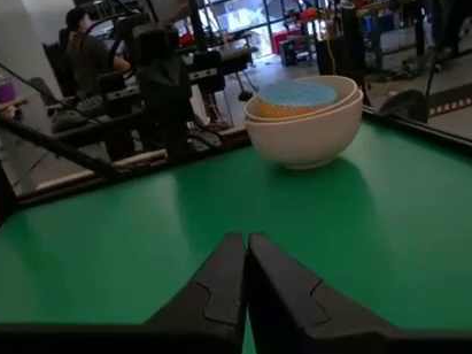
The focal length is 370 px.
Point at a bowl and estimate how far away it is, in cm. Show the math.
Pixel: (301, 143)
Edge pixels: (256, 149), (358, 123)
Size in pixels = sqrt((358 - 256)^2 + (149 - 123)^2) = 105 px
Physical size: about 14.8 cm
Depth = focal length * physical size / size in pixels = 370 * 14.8 / 105 = 52.2 cm
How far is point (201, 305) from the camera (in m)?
0.06
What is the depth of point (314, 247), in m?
0.39
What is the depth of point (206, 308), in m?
0.06
